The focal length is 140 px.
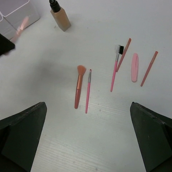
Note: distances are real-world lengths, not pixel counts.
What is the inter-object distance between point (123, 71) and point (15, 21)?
0.37 m

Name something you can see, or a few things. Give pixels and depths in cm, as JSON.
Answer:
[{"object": "thin pink brush", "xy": [88, 91], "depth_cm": 36.9}, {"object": "pink file", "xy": [134, 67], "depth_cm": 36.2}, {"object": "orange brush", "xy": [79, 86], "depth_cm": 37.3}, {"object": "pink spoolie", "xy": [115, 70], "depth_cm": 37.0}]

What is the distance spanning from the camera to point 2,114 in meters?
0.40

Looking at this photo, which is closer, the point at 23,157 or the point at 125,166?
the point at 23,157

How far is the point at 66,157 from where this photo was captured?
33.3 cm

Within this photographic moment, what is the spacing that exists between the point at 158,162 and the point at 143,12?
43.1cm

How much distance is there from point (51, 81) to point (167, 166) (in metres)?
0.36

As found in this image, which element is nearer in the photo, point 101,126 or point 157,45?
point 101,126

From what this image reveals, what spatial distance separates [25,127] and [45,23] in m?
0.45

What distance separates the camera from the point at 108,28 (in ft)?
1.36

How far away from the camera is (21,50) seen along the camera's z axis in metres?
0.46

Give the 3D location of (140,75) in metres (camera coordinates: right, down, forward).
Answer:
(0.138, -0.028, 0.354)

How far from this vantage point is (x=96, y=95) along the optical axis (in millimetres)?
363

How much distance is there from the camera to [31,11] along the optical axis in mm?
444

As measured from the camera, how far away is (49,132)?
359mm

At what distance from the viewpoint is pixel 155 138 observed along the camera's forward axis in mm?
91

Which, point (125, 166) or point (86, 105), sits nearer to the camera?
point (125, 166)

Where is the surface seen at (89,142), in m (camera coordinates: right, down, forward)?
(0.008, 0.133, 0.332)
